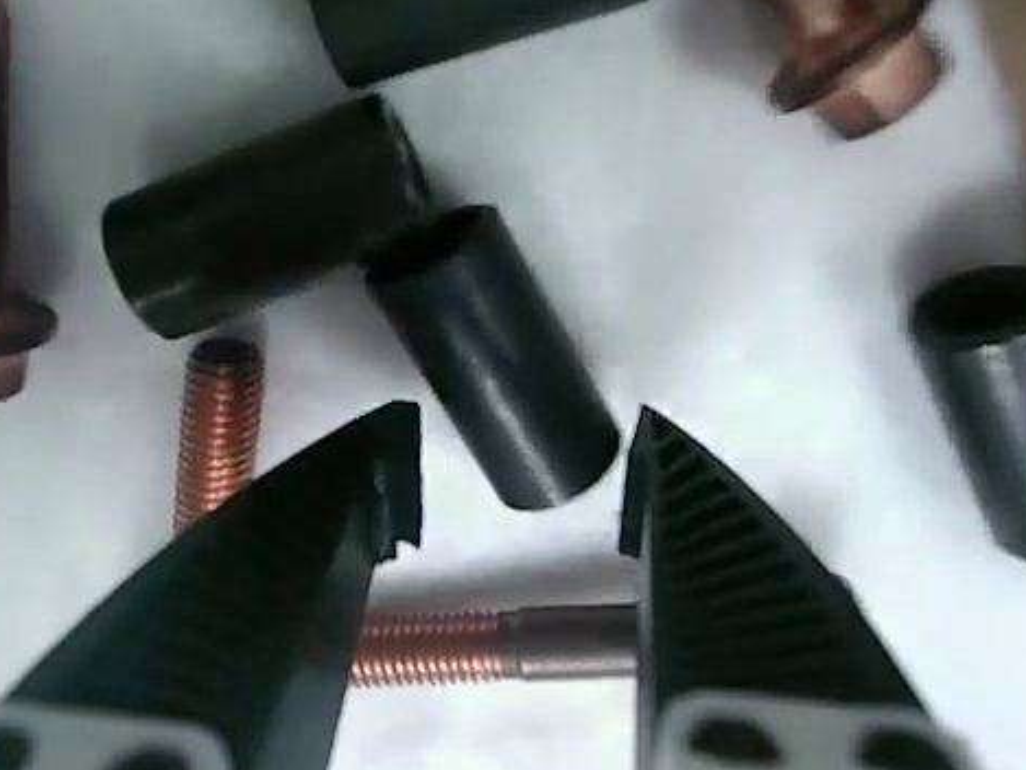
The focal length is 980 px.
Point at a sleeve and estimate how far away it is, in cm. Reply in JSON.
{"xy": [493, 353], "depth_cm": 11.2}
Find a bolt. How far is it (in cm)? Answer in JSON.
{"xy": [484, 644], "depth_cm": 13.6}
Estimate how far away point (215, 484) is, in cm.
12.5
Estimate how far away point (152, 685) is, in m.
0.084
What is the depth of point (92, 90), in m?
0.117
